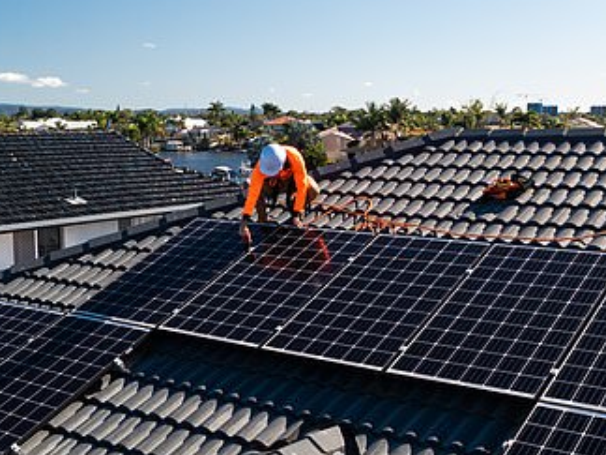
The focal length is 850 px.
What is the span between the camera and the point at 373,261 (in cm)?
1186

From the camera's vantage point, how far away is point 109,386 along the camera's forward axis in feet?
35.7

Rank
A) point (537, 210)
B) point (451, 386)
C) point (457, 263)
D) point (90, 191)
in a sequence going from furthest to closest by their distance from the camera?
1. point (90, 191)
2. point (537, 210)
3. point (457, 263)
4. point (451, 386)

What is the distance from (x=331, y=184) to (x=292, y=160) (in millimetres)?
2723

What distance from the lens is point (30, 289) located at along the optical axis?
47.6 feet

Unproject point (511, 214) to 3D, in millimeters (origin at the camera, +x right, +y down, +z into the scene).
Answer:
(3413, -212, 13916)

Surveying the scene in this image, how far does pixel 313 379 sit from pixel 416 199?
5987mm

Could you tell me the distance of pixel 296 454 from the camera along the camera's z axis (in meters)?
8.31

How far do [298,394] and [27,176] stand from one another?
24.3m

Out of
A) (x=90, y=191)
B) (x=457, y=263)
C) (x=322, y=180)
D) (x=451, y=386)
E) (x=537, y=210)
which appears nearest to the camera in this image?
(x=451, y=386)

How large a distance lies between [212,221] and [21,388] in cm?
501

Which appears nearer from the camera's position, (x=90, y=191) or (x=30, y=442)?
(x=30, y=442)

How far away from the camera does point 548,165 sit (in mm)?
15302

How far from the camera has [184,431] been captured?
971cm

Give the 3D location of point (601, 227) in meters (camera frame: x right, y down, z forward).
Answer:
(4.53, 0.00, 12.93)

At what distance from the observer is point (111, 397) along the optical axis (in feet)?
34.9

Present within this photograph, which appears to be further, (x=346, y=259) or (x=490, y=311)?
(x=346, y=259)

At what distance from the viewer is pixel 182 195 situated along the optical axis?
33.6 meters

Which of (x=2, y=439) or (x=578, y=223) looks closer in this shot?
(x=2, y=439)

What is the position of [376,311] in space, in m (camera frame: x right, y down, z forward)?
(0.92, 1.05, 10.56)

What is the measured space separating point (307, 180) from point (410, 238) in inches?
120

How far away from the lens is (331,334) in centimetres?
1028

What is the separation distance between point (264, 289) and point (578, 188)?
5.96m
